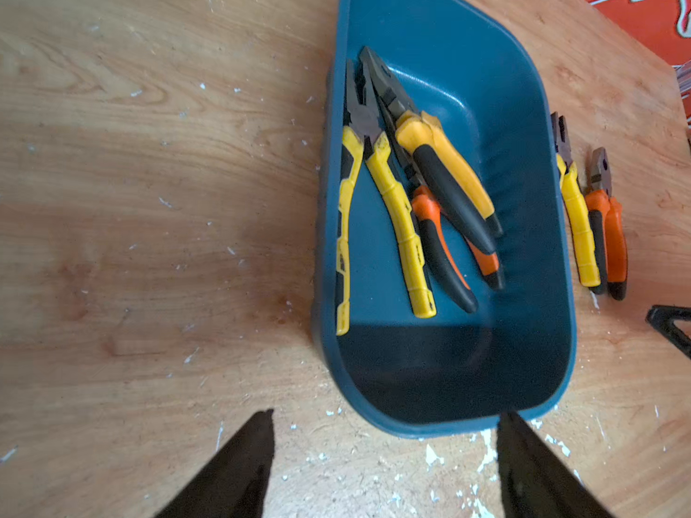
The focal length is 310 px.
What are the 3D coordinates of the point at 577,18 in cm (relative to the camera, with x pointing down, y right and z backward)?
(-32.4, 33.5, -40.6)

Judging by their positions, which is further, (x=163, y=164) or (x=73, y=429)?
(x=163, y=164)

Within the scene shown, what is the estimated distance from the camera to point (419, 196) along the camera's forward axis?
215 millimetres

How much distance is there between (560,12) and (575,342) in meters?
0.45

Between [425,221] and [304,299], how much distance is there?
0.313ft

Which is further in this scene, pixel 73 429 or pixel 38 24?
pixel 38 24

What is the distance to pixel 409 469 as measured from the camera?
19.7 cm

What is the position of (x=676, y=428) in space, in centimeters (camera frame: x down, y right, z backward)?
(18.0, 37.2, -31.7)

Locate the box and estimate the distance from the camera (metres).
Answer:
(462,63), 0.236 metres

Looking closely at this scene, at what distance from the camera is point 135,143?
0.17 m

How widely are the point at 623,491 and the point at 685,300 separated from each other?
0.28m

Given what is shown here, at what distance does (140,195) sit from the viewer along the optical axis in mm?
171

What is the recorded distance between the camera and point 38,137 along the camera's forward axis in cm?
16.1

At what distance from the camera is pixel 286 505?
0.17 metres

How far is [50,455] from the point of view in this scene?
0.14m

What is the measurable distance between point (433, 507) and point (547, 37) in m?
0.48

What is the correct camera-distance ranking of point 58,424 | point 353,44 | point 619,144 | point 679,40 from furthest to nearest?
point 679,40 → point 619,144 → point 353,44 → point 58,424

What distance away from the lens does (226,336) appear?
0.571 ft
